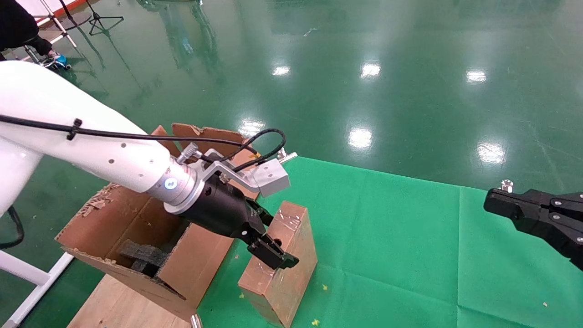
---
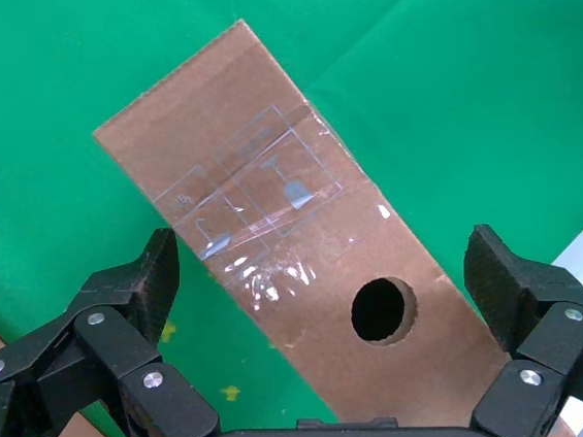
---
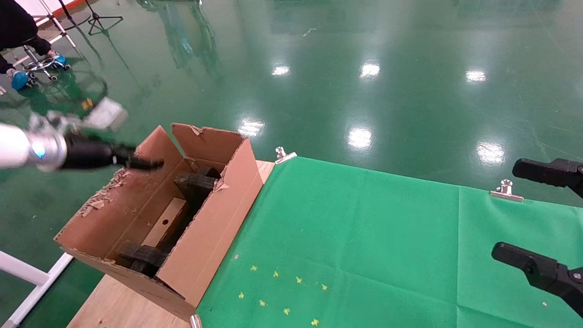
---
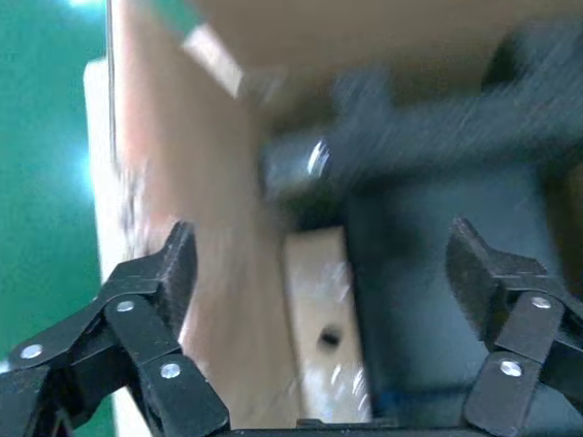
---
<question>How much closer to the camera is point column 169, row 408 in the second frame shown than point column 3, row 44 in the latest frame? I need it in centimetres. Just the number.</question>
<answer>36.2</answer>
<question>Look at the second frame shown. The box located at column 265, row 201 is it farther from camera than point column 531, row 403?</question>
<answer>yes</answer>
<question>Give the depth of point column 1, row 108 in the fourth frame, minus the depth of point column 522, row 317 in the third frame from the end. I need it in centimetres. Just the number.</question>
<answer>31.6</answer>
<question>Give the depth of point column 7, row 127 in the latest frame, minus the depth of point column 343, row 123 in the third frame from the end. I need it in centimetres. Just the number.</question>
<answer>7.9</answer>
